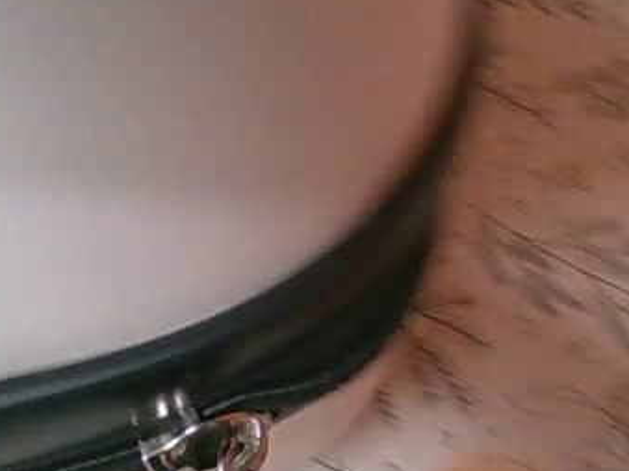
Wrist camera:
Query: I need the actual distance from the spot at (511,264) to the spot at (539,201), not the on-screen one.
Result: Estimated: 2.2 centimetres.
Query: I need the actual distance from the spot at (405,356) to the spot at (435,460), not the on-screen one.
Result: Estimated: 2.8 centimetres.
Query: I need the actual distance from the spot at (472,382) to the spot at (301,458), not the on-screen one.
Result: Estimated: 4.8 centimetres.
